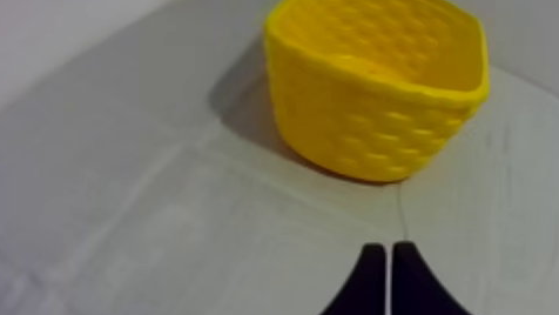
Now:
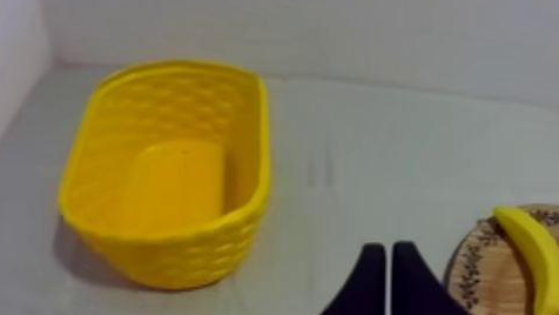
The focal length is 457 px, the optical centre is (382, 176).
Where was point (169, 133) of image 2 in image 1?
[363, 50]
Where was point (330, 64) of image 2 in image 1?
[519, 60]
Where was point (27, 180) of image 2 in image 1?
[197, 39]
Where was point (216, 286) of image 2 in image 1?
[381, 188]
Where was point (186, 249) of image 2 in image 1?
[389, 110]
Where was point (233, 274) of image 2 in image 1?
[398, 186]
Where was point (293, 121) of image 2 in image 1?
hidden
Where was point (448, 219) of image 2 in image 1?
out of view
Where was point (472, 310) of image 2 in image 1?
out of view
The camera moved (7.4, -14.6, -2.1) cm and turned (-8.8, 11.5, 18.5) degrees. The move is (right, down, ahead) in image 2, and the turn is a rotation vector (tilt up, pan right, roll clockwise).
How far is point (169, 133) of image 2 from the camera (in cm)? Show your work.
Same point in image 1: (363, 50)
Lens distortion: too large to triangulate
Estimated depth ≈ 51.0 cm
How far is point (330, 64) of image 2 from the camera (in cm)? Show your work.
Same point in image 1: (519, 60)
Lens distortion: too large to triangulate
Estimated depth ≈ 67.1 cm
